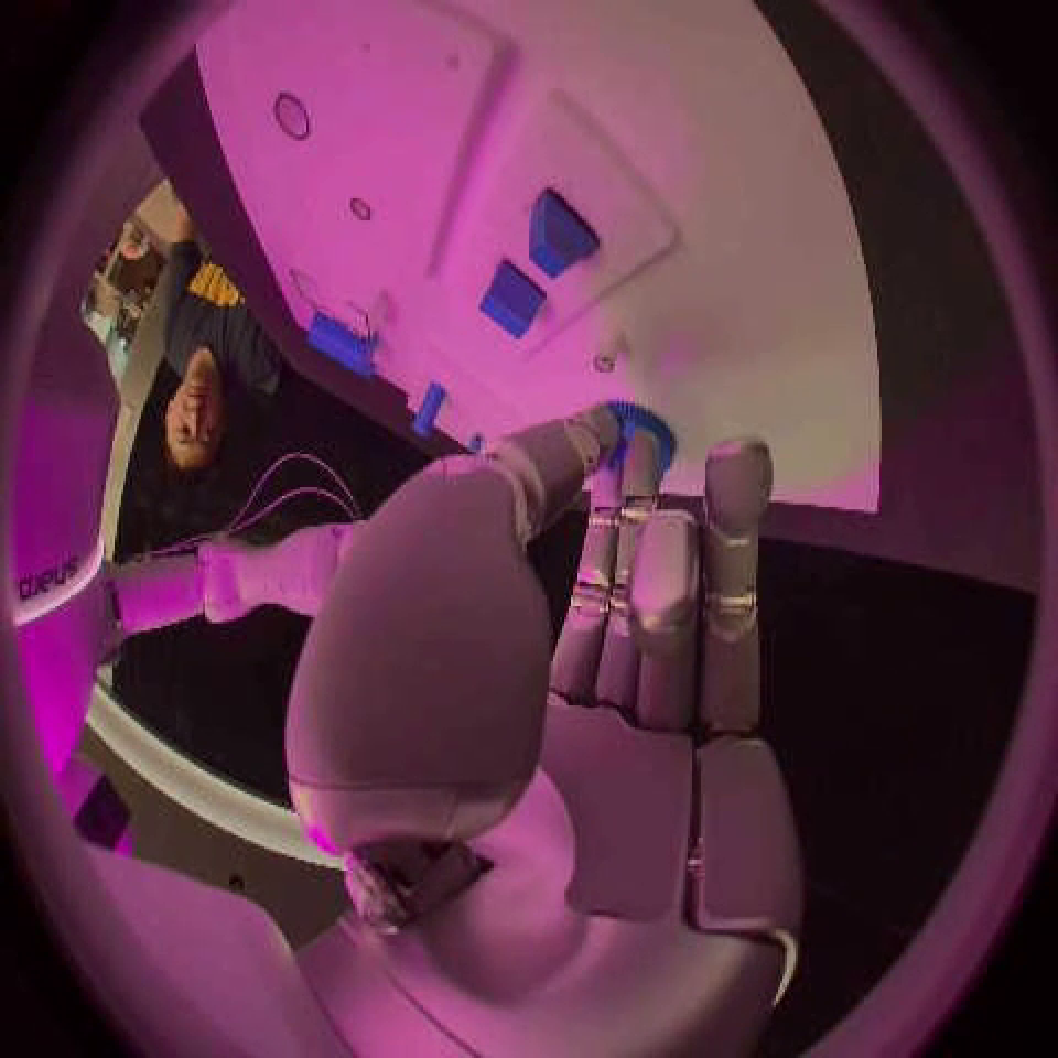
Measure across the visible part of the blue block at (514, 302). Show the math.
Physical size ≈ 2.0 cm
Edge pixels: (492, 285), (535, 317)
Apparent size = √((535 − 492)² + (317 − 285)²) = 54 px
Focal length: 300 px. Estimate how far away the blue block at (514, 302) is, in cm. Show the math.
Distance from the camera = focal length × physical size / apparent size = 300 × 2.0 / 54 = 11.1 cm
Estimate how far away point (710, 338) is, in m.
0.094
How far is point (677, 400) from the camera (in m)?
0.133
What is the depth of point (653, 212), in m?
0.062
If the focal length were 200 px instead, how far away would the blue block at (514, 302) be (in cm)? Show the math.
Distance from the camera = focal length × physical size / apparent size = 200 × 2.0 / 54 = 7.4 cm
